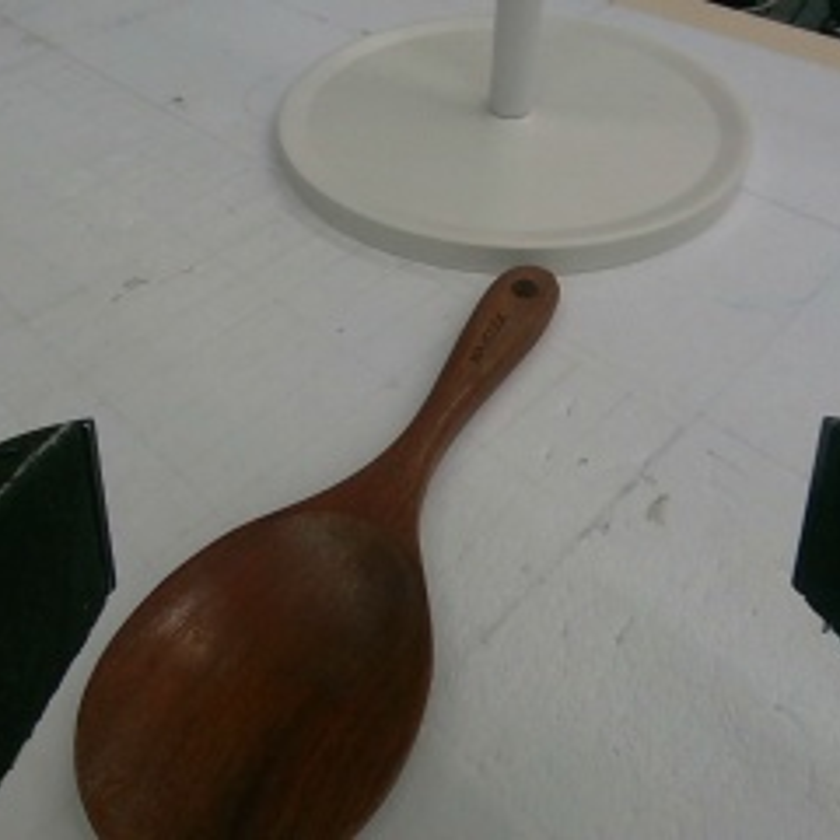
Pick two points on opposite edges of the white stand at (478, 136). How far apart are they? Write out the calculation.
Actual size ≈ 19.7 cm
Opposite edges: (281, 136), (747, 136)
Size in the image = 747 − 281 = 466 px
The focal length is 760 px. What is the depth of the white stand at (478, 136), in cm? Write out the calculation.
Distance = focal length × actual size / size in the image = 760 × 19.7 / 466 = 32.1 cm
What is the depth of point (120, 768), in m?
0.149
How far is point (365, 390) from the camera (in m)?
0.244
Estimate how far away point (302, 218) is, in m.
0.305
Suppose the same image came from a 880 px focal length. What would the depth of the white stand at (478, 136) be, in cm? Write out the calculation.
Distance = focal length × actual size / size in the image = 880 × 19.7 / 466 = 37.2 cm
